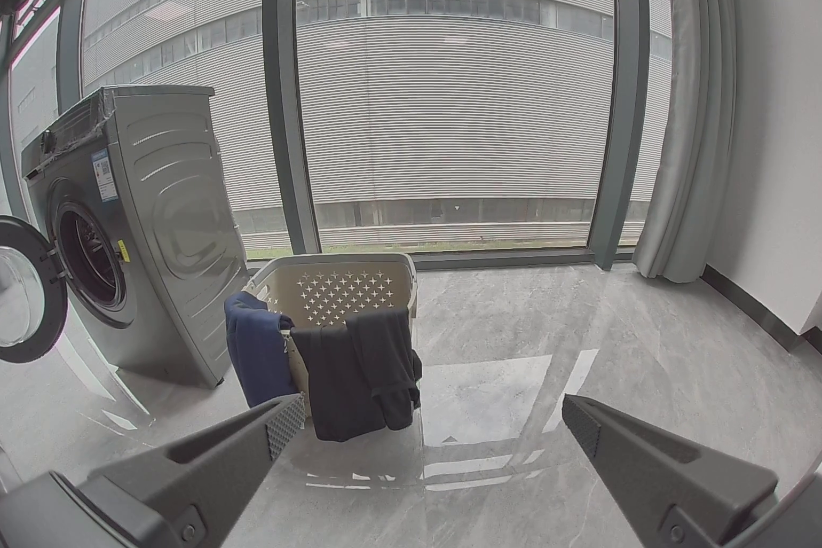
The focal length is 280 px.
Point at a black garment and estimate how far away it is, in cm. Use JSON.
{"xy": [380, 334], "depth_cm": 46.1}
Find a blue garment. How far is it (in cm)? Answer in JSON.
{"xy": [256, 345], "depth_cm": 45.1}
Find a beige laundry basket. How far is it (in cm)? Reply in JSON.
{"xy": [320, 288], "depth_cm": 73.3}
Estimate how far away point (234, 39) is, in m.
0.850
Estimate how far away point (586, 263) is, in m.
1.393
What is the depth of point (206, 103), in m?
0.629
